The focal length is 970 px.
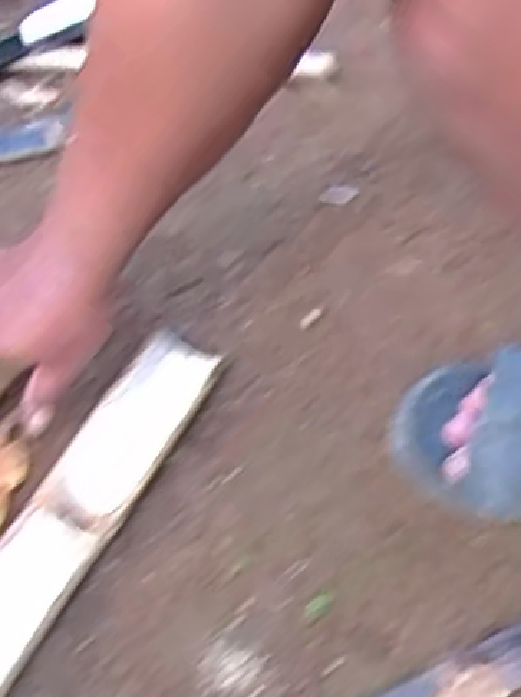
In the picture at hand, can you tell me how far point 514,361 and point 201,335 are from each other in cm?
21.9

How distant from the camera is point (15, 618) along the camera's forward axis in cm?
54.5

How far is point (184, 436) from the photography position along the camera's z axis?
657 millimetres

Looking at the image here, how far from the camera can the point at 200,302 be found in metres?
0.735

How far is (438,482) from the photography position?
0.648 meters

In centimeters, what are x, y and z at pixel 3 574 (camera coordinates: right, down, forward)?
(-15.2, 13.3, 55.8)

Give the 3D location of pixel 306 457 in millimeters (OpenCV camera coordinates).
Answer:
(29, 73, 663)

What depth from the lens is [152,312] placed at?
0.722 m

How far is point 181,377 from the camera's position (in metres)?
0.661

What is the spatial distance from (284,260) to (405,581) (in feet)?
0.881

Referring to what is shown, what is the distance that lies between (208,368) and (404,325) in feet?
0.550

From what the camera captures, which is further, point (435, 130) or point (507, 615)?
point (435, 130)

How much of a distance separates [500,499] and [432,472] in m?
0.045

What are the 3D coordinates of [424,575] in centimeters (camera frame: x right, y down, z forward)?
(10.0, 14.2, 62.9)

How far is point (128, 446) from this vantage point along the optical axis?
621 mm

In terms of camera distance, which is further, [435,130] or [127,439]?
[435,130]

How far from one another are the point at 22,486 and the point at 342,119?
0.464 metres

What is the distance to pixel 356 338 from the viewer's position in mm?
734

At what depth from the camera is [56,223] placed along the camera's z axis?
0.523 meters

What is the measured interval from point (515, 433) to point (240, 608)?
0.208 metres
